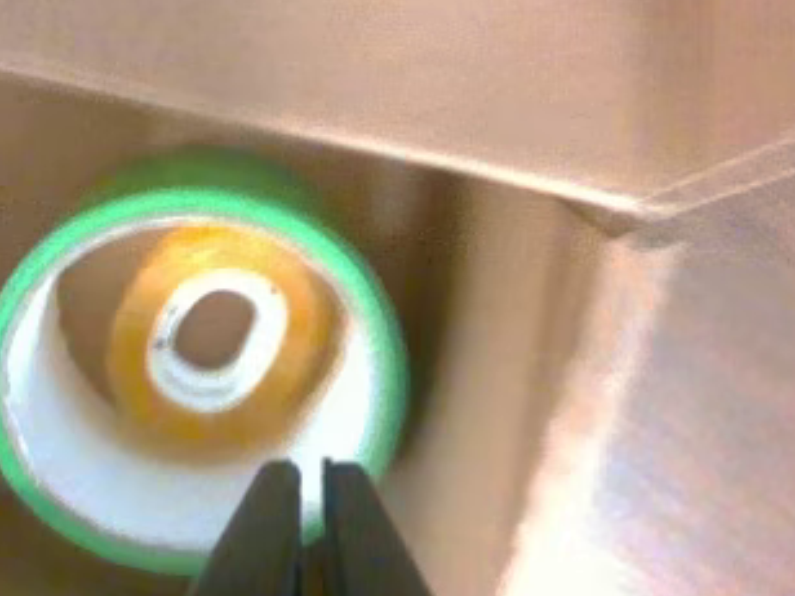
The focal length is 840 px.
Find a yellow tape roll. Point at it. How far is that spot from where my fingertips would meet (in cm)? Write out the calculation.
Where the fingertips would meet: pixel (313, 501), depth ≈ 9.5 cm
Yellow tape roll: pixel (205, 406), depth ≈ 22.8 cm
Ahead = object depth − fingertip depth = 22.8 − 9.5 = 13.3 cm
Right of the fingertips ≈ -3.0 cm
Down from the fingertips ≈ 2.3 cm
Straight-line distance = √(ahead² + right² + down²) = √(13.3² + (-3.0)² + 2.3²) = 13.8 cm
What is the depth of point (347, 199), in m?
0.224
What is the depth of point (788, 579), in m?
0.269
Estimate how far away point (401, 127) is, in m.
0.125
